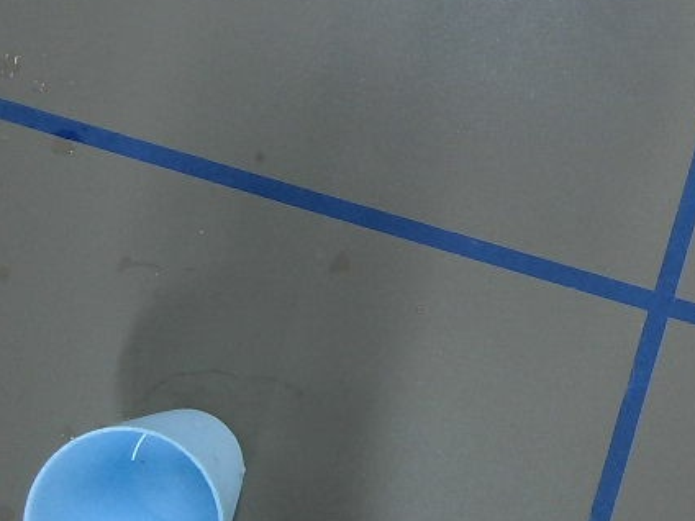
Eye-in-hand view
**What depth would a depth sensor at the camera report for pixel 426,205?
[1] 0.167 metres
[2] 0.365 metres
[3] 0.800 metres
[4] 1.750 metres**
2

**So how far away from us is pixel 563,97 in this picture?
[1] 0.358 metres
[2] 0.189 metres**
1

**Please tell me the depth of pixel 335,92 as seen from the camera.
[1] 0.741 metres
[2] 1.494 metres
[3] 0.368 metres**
3

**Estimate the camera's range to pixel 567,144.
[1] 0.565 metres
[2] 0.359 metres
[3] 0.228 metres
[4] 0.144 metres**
2

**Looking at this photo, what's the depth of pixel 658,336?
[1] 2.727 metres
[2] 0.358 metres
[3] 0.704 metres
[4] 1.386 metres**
2

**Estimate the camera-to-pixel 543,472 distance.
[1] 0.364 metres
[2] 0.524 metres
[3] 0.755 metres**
1

